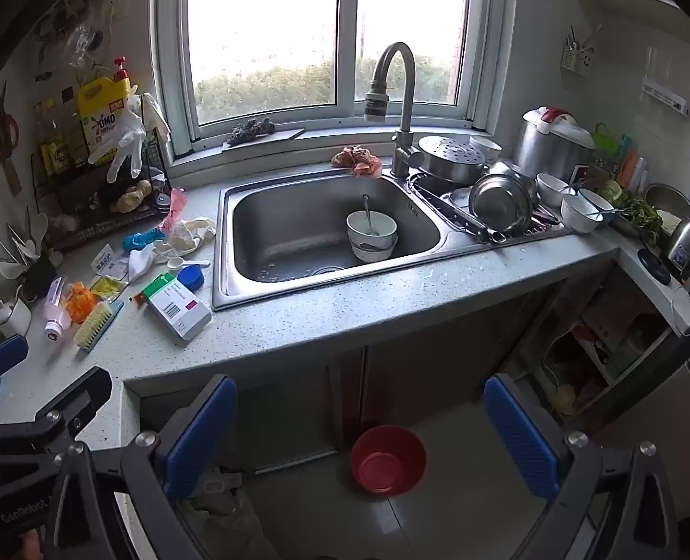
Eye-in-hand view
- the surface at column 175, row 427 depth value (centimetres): 7.1
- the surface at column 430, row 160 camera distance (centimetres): 71.0
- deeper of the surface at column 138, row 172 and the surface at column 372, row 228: surface at column 372, row 228
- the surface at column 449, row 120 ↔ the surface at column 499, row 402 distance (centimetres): 105.2
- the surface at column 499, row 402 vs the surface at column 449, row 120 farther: surface at column 449, row 120
